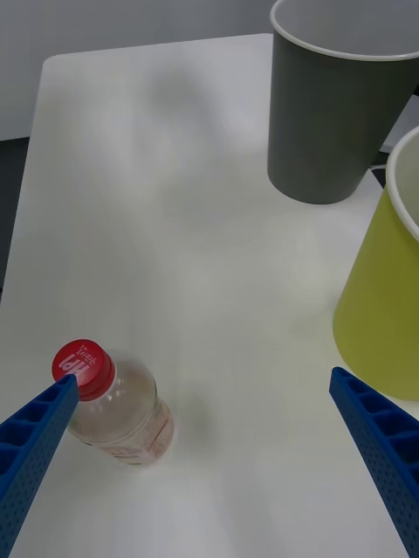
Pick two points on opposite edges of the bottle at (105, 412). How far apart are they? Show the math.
Physical span ≈ 6.0 cm
Edges: (91, 443), (132, 360)
Apparent span = √((132 − 91)² + (443 − 360)²) = 93 px
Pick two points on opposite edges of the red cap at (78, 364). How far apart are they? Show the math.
Physical span ≈ 3.6 cm
Edges: (60, 349), (108, 388)
Apparent span = √((108 − 60)² + (388 − 349)²) = 62 px
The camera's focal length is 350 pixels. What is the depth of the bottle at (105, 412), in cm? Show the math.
Depth = focal length × physical span ÷ apparent span = 350 × 6.0 ÷ 93 = 22.6 cm
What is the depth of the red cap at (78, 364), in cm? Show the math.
Depth = focal length × physical span ÷ apparent span = 350 × 3.6 ÷ 62 = 20.3 cm
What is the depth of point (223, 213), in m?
0.547
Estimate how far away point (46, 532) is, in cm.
31.7
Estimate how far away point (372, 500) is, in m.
0.330
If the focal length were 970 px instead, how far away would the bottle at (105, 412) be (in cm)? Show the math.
Depth = focal length × physical span ÷ apparent span = 970 × 6.0 ÷ 93 = 62.6 cm
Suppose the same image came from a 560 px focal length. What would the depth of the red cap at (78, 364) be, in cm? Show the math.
Depth = focal length × physical span ÷ apparent span = 560 × 3.6 ÷ 62 = 32.5 cm
